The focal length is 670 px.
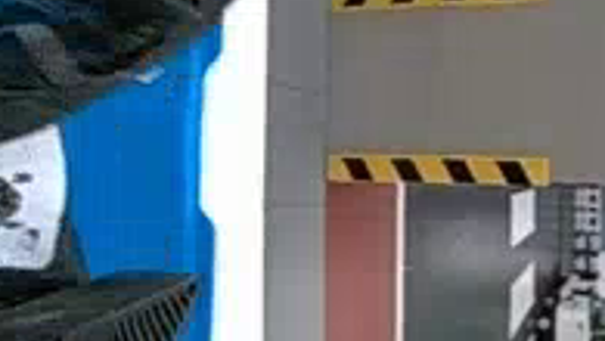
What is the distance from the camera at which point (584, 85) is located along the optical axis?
207.4cm

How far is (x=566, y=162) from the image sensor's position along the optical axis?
2098 mm

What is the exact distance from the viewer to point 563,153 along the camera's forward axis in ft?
6.905

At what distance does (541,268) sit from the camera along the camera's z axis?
359.97 inches

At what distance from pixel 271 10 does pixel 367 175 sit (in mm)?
684

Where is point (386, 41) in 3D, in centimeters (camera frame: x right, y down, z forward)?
(30.7, -46.4, 239.0)

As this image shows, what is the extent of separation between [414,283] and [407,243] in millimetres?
263

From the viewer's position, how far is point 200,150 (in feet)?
1.174

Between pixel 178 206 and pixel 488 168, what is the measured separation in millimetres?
2002

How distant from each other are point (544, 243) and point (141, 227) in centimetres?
1012.6

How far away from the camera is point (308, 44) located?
235.3 centimetres

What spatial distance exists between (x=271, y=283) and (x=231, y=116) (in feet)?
5.540

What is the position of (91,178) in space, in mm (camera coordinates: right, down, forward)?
(-100, 3, 351)

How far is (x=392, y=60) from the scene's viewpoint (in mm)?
2379

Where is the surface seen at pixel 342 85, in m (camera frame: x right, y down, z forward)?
(0.156, -0.313, 2.461)

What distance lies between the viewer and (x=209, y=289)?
0.354m

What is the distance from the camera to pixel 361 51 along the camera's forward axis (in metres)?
2.433
